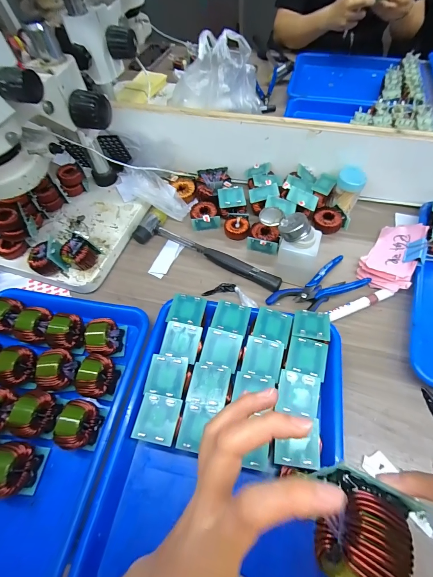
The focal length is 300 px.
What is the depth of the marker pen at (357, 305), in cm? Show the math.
Opposite edges: (329, 318), (392, 291)
True size across the view ≈ 10.0 cm
Size in pixels = sqrt((392 - 329)^2 + (318 - 291)^2) = 69 px
Distance from the camera = focal length * true size / size in pixels = 300 * 10.0 / 69 = 43.5 cm
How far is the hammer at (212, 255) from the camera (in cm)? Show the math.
Opposite edges: (142, 219), (274, 291)
True size across the view ≈ 25.3 cm
Size in pixels = sqrt((274 - 142)^2 + (291 - 219)^2) = 150 px
Distance from the camera = focal length * true size / size in pixels = 300 * 25.3 / 150 = 50.6 cm
